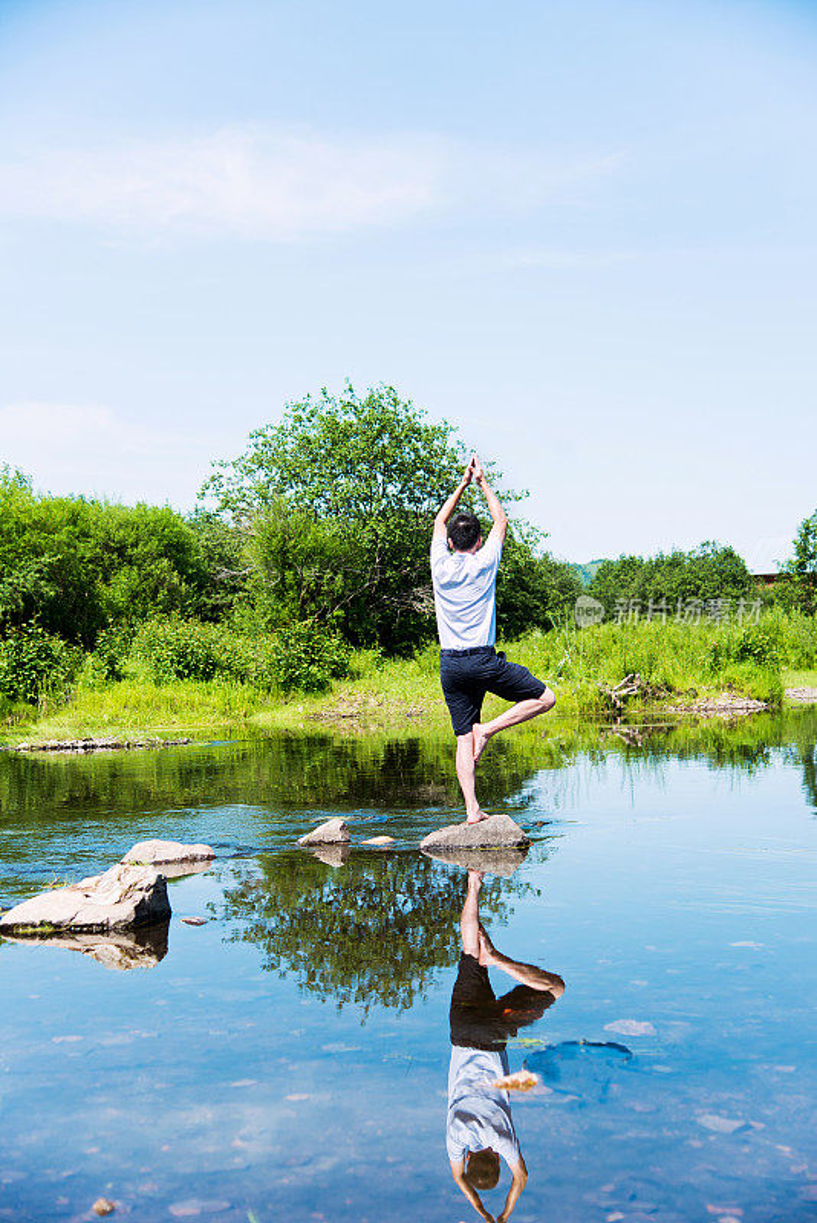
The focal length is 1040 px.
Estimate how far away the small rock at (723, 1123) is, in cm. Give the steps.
Endpoints: (696, 1118), (742, 1128)
True size: about 14.0 cm
Apparent size = sqrt((742 - 696)^2 + (1128 - 1118)^2) = 47 px
Depth = focal length * true size / apparent size = 1040 * 14.0 / 47 = 309.8 cm
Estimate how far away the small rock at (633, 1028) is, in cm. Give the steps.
Endpoints: (604, 1025), (656, 1031)
True size: about 19.0 cm
Apparent size = sqrt((656 - 604)^2 + (1031 - 1025)^2) = 52 px
Depth = focal length * true size / apparent size = 1040 * 19.0 / 52 = 380.0 cm
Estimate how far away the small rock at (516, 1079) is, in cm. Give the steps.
Endpoints: (492, 1081), (539, 1081)
True size: about 15.0 cm
Apparent size = 539 - 492 = 47 px
Depth = focal length * true size / apparent size = 1040 * 15.0 / 47 = 331.9 cm
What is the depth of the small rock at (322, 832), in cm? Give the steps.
Endpoints: (296, 843), (350, 838)
True size: about 40.2 cm
Apparent size = sqrt((350 - 296)^2 + (843 - 838)^2) = 54 px
Depth = focal length * true size / apparent size = 1040 * 40.2 / 54 = 774.2 cm
